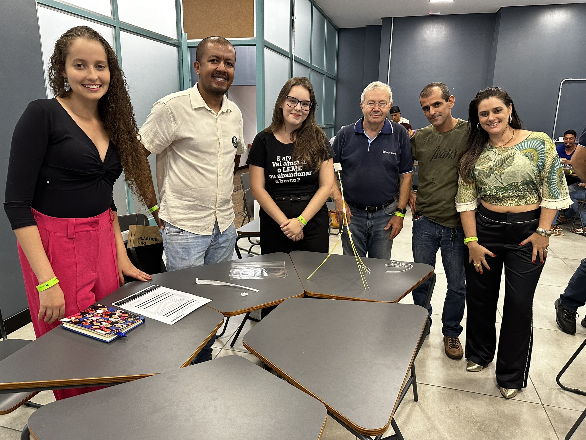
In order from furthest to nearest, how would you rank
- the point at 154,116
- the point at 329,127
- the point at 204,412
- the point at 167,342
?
the point at 329,127 → the point at 154,116 → the point at 167,342 → the point at 204,412

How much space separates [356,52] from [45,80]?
7.99 m

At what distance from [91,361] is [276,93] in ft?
17.0

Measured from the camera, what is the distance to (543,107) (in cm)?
751

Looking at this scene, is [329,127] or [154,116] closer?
[154,116]

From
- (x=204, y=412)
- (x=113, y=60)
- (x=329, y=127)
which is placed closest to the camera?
(x=204, y=412)

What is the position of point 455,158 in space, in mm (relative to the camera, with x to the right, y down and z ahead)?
(923, -346, 2117)

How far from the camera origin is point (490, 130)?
1823 millimetres

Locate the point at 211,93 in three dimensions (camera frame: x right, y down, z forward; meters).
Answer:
(-0.40, -0.62, 1.84)

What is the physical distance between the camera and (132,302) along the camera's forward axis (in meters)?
1.43

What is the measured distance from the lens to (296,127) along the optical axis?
2.06 m

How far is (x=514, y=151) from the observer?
5.89 ft

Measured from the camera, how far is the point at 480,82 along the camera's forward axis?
320 inches

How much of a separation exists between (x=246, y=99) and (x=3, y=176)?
767cm

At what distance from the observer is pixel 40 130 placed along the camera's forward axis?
1.19 m

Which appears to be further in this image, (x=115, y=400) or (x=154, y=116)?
(x=154, y=116)

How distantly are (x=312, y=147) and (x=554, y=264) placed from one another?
3616 millimetres

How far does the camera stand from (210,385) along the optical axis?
1.01m

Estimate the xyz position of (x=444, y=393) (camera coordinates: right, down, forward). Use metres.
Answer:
(0.84, 0.96, 2.07)

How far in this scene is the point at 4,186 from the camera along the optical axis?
7.97ft

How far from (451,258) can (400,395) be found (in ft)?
4.76

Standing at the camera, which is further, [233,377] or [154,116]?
[154,116]

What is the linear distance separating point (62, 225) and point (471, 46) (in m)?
8.98
